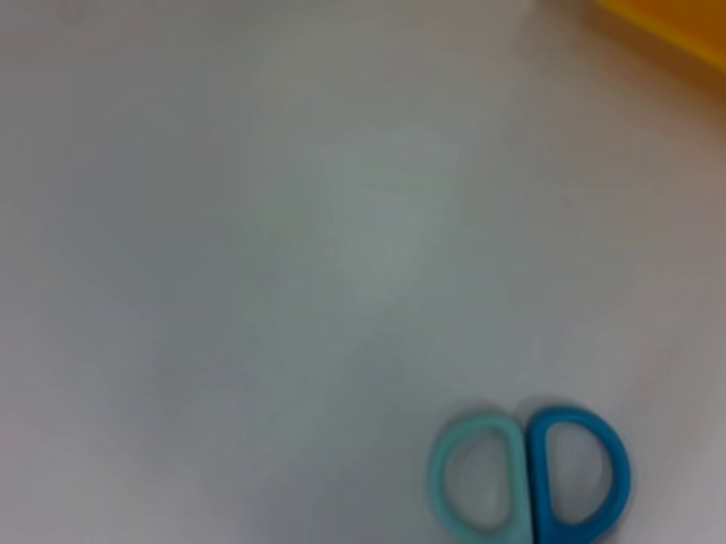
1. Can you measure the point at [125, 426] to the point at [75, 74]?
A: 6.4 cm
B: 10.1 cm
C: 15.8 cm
B: 10.1 cm
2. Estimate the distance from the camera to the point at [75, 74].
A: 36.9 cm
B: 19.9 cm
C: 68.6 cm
B: 19.9 cm
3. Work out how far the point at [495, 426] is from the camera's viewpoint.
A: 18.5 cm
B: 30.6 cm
A: 18.5 cm
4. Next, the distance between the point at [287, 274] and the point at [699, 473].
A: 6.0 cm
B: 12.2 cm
B: 12.2 cm
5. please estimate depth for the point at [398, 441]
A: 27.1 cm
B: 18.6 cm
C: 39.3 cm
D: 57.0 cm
B: 18.6 cm
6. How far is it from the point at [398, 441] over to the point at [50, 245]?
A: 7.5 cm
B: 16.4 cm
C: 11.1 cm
C: 11.1 cm
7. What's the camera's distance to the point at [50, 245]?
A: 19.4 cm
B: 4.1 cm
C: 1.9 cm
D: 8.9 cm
A: 19.4 cm
